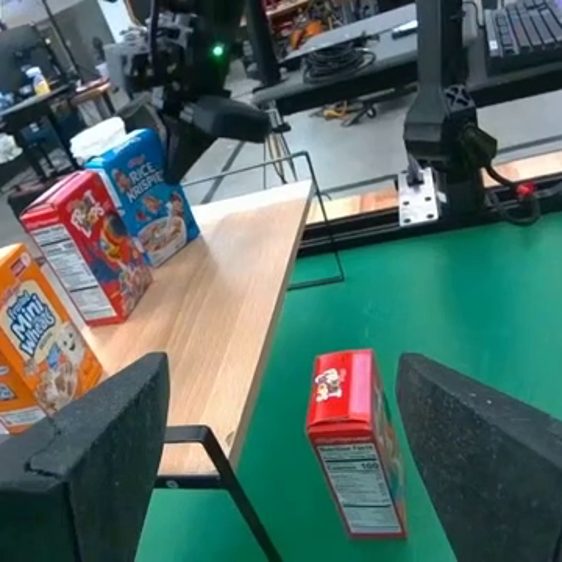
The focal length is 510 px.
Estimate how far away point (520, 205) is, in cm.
62.8
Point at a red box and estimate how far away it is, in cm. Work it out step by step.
Position in the image: (72, 220)
Endpoints: (52, 185), (132, 310)
Apparent size = sqrt((132 - 52)**2 + (310 - 185)**2) = 148 px
Actual size ~ 13.0 cm
Distance = focal length * actual size / apparent size = 510 * 13.0 / 148 = 44.8 cm
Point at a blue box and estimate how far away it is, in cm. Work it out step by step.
Position in the image: (152, 203)
Endpoints: (118, 146), (182, 246)
Apparent size = sqrt((182 - 118)**2 + (246 - 146)**2) = 119 px
Actual size ~ 12.6 cm
Distance = focal length * actual size / apparent size = 510 * 12.6 / 119 = 54.0 cm
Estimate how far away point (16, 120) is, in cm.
371.6
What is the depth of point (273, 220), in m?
0.531
